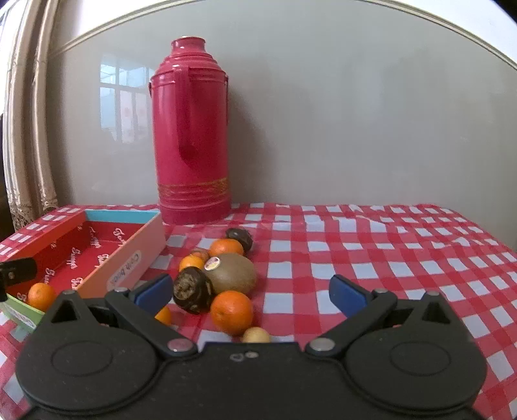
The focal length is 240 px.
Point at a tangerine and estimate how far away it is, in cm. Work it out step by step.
Pixel: (231, 311)
Edge pixels: (212, 302), (253, 322)
Size in the image = sqrt((253 - 212)^2 + (322 - 302)^2) = 46 px
Physical size: about 3.9 cm
Depth = focal length * physical size / size in the image = 240 * 3.9 / 46 = 20.3 cm
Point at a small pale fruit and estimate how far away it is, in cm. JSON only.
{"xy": [256, 335], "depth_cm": 17.2}
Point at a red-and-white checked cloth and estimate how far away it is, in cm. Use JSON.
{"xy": [388, 258], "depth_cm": 30.4}
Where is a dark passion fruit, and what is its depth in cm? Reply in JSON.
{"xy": [193, 291], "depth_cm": 21.7}
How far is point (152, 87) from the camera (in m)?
0.38
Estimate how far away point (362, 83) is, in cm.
44.6
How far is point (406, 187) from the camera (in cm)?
51.3
